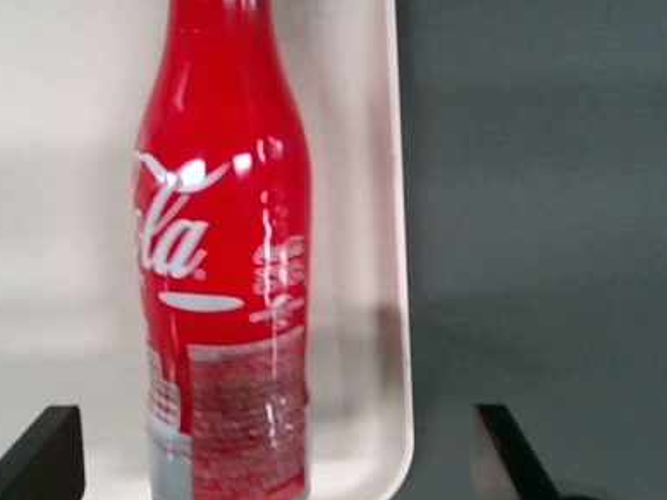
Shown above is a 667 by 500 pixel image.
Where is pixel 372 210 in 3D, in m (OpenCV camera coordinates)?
(0.013, -0.014, 0.231)

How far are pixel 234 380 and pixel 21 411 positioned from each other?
109 mm

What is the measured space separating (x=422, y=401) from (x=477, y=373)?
0.075ft

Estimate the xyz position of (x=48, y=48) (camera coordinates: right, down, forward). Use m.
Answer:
(-0.093, -0.065, 0.207)

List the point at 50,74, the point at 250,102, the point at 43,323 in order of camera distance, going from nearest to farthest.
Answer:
1. the point at 250,102
2. the point at 50,74
3. the point at 43,323

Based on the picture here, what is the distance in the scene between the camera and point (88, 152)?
217mm

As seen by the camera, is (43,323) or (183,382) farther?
(43,323)

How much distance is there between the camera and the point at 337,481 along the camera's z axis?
25.8 cm

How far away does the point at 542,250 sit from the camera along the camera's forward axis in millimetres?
242

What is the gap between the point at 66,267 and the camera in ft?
0.75

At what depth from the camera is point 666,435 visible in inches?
10.51

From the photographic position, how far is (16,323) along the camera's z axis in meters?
0.23

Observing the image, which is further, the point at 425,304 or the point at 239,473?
the point at 425,304

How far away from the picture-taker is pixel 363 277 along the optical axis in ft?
0.78

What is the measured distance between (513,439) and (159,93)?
0.394ft

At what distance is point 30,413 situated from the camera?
0.795ft

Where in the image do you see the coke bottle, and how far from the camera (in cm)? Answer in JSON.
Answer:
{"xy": [222, 215], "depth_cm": 16.9}

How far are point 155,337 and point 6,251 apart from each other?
0.262 ft
